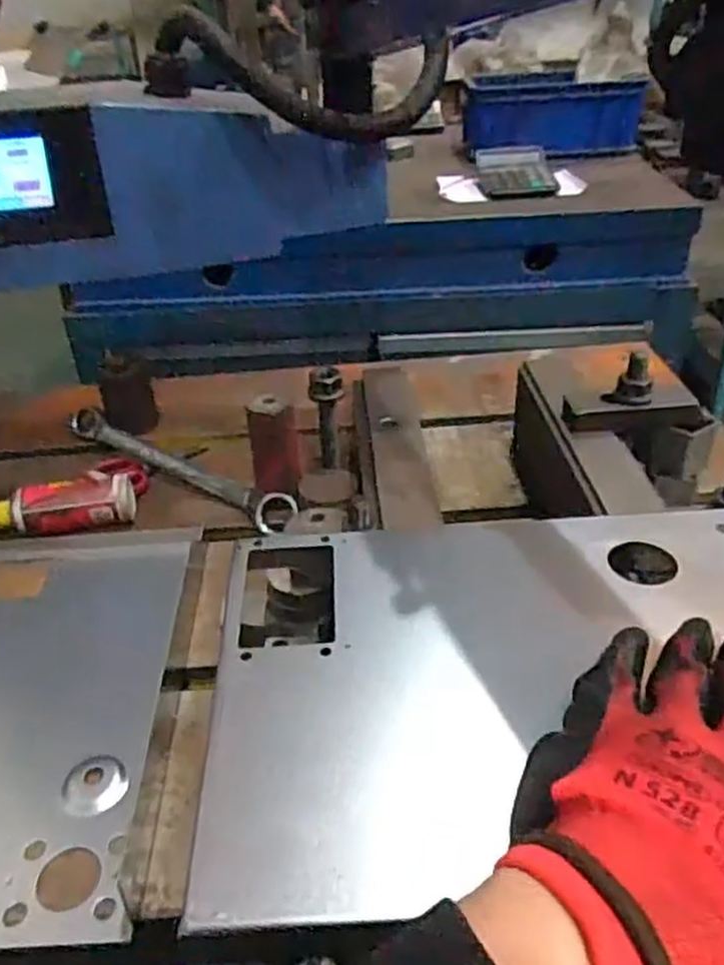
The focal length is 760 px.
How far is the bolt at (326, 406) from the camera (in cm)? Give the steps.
Edges: (324, 366), (329, 469)
Actual size ≈ 7.7 cm
Size in pixels = √((329 − 324)² + (469 − 366)²) = 103 px
Depth = focal length × actual size ÷ size in pixels = 760 × 7.7 ÷ 103 = 56.8 cm
